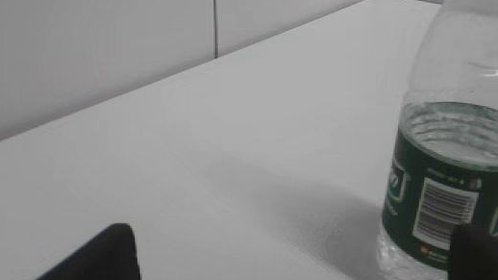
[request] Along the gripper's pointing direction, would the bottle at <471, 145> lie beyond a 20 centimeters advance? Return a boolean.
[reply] false
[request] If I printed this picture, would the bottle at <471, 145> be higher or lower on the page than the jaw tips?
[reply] higher
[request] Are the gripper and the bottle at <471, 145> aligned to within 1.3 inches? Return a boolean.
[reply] false
